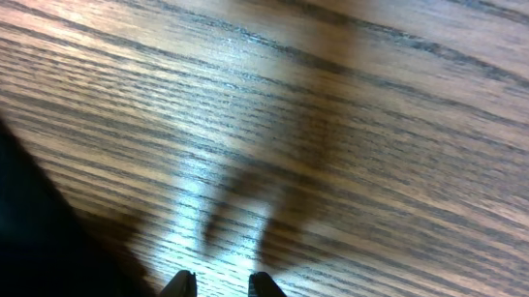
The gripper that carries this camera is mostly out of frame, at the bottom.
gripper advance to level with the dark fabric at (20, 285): 0.01 metres
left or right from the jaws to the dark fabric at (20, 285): left
